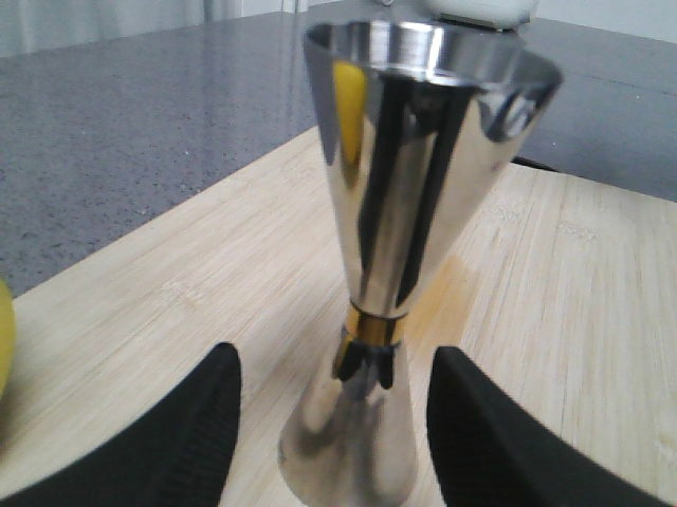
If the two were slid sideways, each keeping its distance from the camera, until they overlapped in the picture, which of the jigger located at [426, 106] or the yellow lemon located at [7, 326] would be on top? the jigger
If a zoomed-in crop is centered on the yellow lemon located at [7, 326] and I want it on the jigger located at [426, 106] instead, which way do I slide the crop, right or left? right
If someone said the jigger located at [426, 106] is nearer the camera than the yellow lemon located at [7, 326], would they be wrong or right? right
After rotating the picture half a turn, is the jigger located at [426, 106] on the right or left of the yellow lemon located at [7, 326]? left
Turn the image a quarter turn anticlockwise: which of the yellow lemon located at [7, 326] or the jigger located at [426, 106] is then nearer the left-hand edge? the jigger
